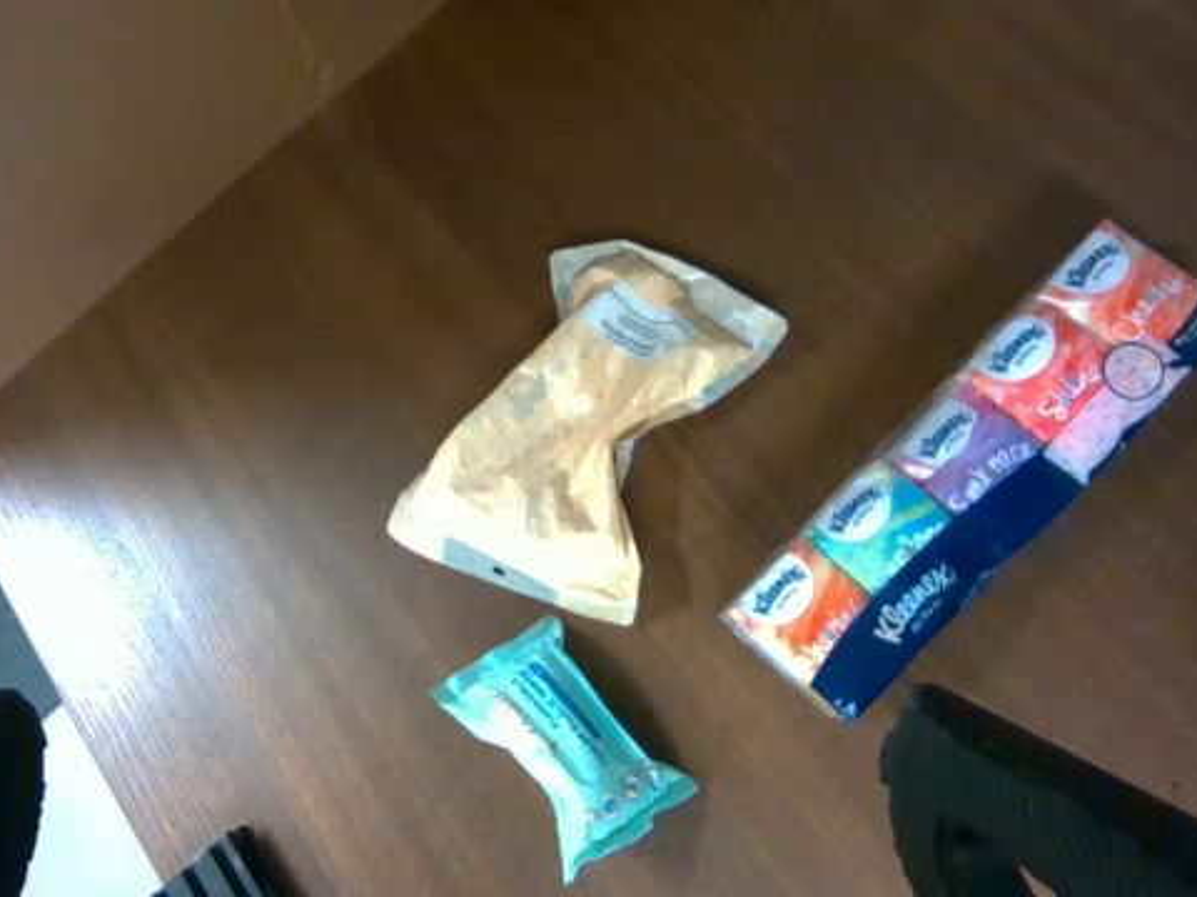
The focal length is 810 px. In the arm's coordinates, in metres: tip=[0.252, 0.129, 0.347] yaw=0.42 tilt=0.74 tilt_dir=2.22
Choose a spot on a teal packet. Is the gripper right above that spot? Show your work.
Teal packet: at (519, 696)
Where the gripper would land: (626, 684)
Offset right in the image ≈ -0.051 m
Offset up in the image ≈ -0.007 m
Image right, in the arm's axes = (cos(yaw), sin(yaw)) = (cos(0.42), sin(0.42)) = (0.913, 0.408)
Image up, in the arm's axes = (-sin(yaw), cos(yaw)) = (-0.408, 0.913)
Move = offset right · image right + offset up · image up = -0.051 · (0.913, 0.408) + (-0.007) · (-0.408, 0.913) = (-0.044, -0.027) m
New position = tip + move = (0.252, 0.129) + (-0.044, -0.027) = (0.208, 0.102) m
Length of the move = √((-0.044)² + (-0.027)²) = 0.052 m
Lined up (within 0.02 m)? 0.052 ≥ 0.02, so no
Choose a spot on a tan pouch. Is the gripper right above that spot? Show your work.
Tan pouch: at (507, 512)
Where the gripper would land: (626, 684)
Offset right in the image ≈ -0.059 m
Offset up in the image ≈ 0.090 m
Image right, in the arm's axes = (cos(yaw), sin(yaw)) = (cos(0.42), sin(0.42)) = (0.913, 0.408)
Image up, in the arm's axes = (-sin(yaw), cos(yaw)) = (-0.408, 0.913)
Move = offset right · image right + offset up · image up = -0.059 · (0.913, 0.408) + 0.090 · (-0.408, 0.913) = (-0.091, 0.058) m
New position = tip + move = (0.252, 0.129) + (-0.091, 0.058) = (0.161, 0.187) m
Length of the move = √((-0.091)² + 0.058²) = 0.108 m
Lined up (within 0.02 m)? 0.108 ≥ 0.02, so no
